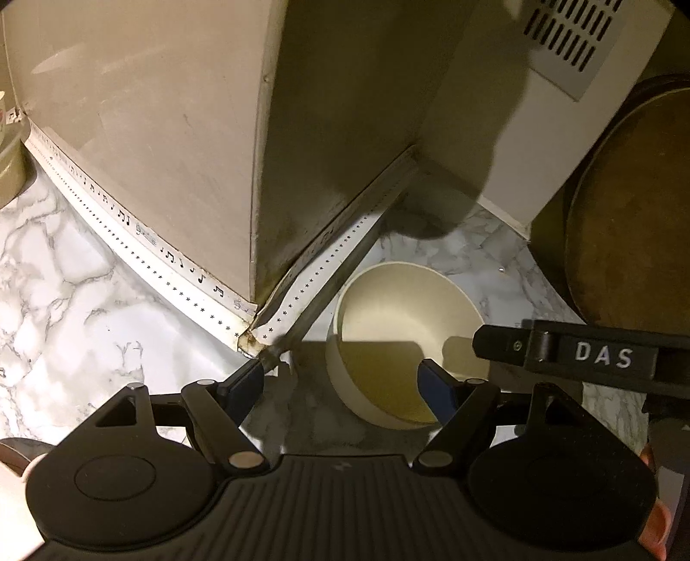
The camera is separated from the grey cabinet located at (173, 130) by 10 cm.
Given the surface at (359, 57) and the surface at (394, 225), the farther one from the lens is the surface at (394, 225).
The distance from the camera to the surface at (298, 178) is 12 cm.
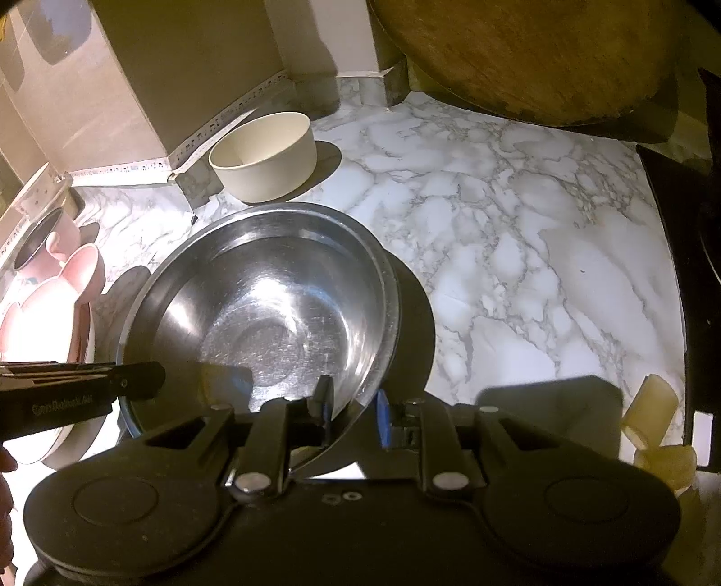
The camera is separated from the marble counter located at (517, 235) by 25 cm.
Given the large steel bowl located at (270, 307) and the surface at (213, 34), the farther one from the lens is the surface at (213, 34).
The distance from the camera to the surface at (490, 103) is 34 cm.
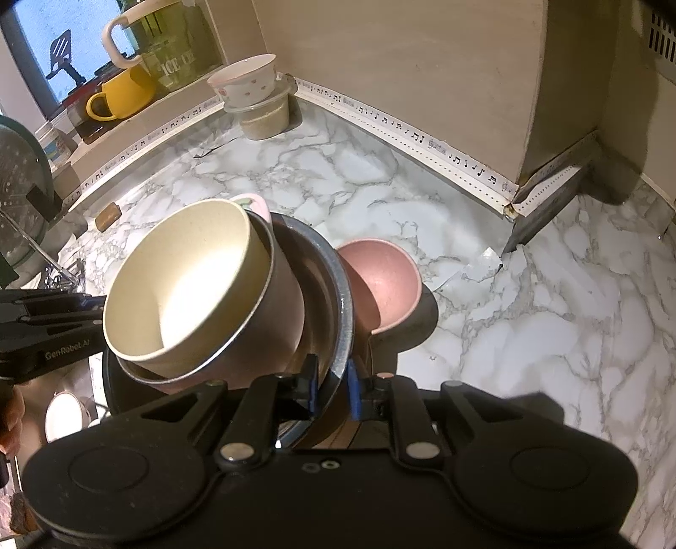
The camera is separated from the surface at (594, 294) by 23 cm.
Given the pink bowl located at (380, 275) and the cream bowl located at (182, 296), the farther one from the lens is the pink bowl.
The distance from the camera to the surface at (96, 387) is 27 cm.
